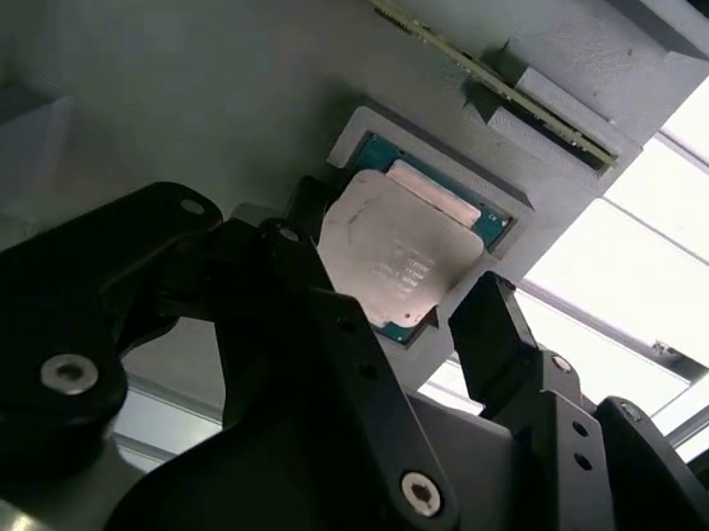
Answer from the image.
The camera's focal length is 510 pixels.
between the spot at <554, 382> and the spot at <75, 497> which is further from camera spot at <554, 382>
between the spot at <97, 321> and the spot at <458, 371> which is further from camera spot at <458, 371>
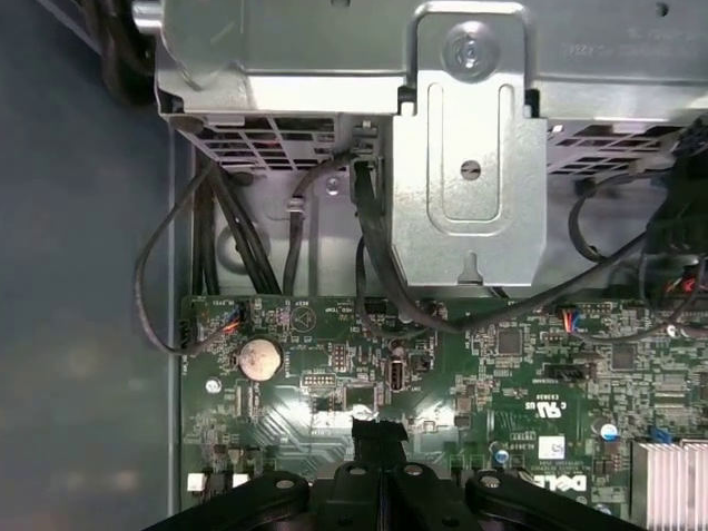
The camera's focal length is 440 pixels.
between the spot at <173, 75> and the spot at <392, 321> which is further from camera spot at <392, 321>
between the spot at <101, 86> and the spot at <146, 321> which is further from camera spot at <146, 321>
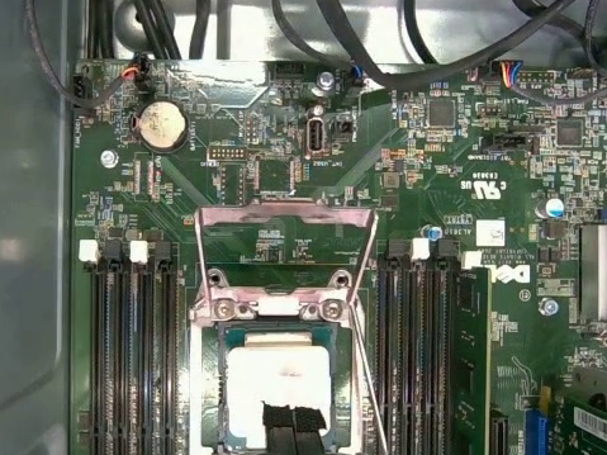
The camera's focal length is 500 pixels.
between the spot at <47, 159> and the spot at <518, 257> which is further from camera spot at <518, 257>
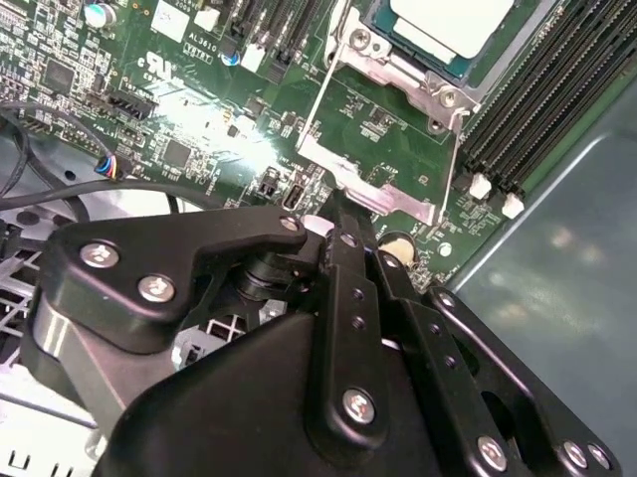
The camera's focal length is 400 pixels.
between the spot at <56, 104> and the spot at <145, 269> which is further from camera spot at <56, 104>
